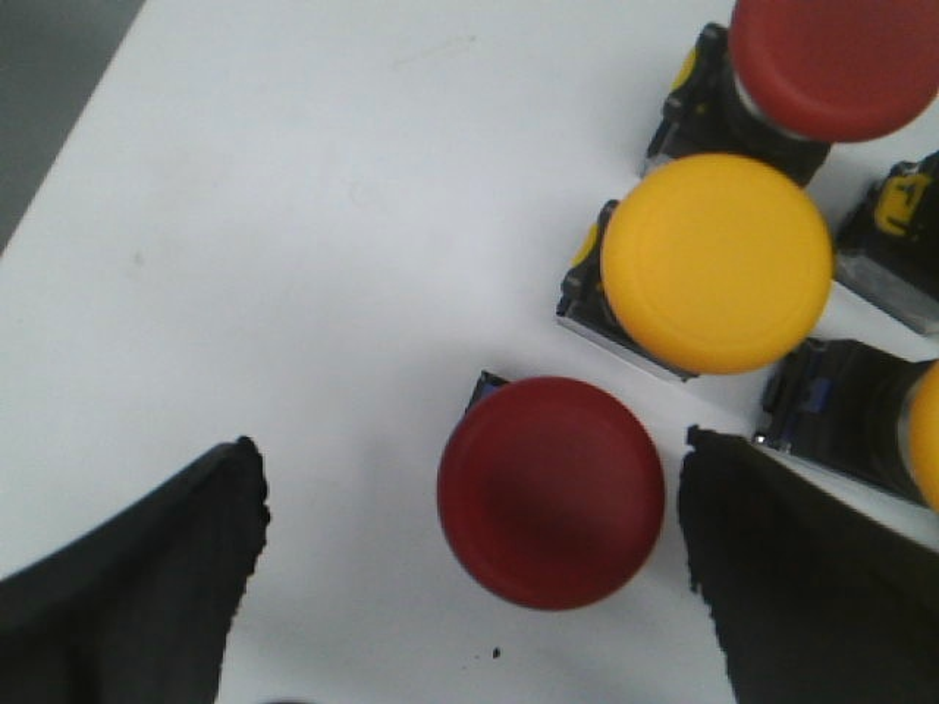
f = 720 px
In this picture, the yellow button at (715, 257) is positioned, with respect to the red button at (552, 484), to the right.
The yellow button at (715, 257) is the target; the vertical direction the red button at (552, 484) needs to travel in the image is up.
